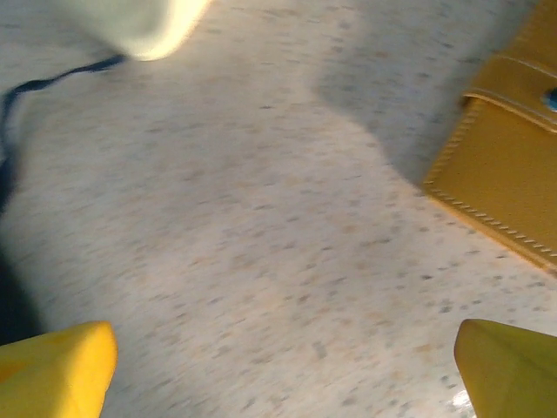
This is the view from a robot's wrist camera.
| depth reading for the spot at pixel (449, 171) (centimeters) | 13.4 |
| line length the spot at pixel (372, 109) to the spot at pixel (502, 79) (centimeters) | 5.3 |
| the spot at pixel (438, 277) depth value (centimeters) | 14.9 |
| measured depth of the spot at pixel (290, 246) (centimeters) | 16.4 |
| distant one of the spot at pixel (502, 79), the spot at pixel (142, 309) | spot at pixel (142, 309) |
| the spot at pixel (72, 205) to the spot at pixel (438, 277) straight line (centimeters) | 19.6 |
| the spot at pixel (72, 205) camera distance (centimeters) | 19.3 |
